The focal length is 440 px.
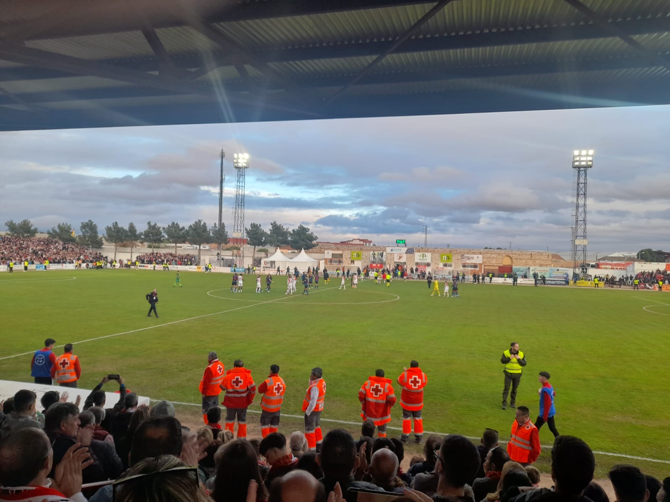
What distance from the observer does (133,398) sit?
5.79 m

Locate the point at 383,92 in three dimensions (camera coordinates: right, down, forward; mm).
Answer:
(686, -2247, 6172)

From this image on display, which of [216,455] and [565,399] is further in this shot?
[565,399]

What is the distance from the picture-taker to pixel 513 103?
19.2 ft

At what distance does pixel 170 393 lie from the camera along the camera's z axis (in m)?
10.7

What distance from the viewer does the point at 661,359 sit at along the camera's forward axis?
1552cm

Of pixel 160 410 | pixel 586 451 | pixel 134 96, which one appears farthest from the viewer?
pixel 134 96

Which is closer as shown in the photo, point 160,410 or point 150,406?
point 160,410

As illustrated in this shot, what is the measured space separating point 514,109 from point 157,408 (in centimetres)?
594

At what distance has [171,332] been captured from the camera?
720 inches

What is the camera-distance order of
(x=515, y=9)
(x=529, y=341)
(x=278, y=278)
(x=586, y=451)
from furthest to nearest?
(x=278, y=278) → (x=529, y=341) → (x=515, y=9) → (x=586, y=451)

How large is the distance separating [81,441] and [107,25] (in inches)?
163

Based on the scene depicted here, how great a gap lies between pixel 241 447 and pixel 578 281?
214 ft

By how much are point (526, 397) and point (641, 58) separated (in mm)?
9037

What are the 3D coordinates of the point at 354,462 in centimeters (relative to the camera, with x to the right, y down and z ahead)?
(15, 159, 328)

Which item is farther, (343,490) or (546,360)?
(546,360)

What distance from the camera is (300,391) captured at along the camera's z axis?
11.2 metres

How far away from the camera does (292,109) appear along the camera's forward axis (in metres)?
6.06

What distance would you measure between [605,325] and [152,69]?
81.0 ft

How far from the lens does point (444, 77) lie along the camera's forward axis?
211 inches

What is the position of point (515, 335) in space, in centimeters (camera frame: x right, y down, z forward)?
(802, 376, 1938)

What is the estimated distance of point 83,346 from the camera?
1535 cm

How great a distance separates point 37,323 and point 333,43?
792 inches
